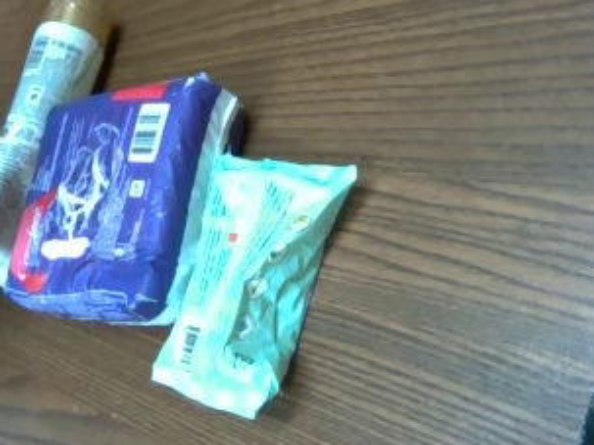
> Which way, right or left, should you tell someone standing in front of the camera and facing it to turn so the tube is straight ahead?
Right
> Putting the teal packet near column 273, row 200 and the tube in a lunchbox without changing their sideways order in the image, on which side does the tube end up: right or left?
Left
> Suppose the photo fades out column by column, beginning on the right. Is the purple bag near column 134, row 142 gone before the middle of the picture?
No
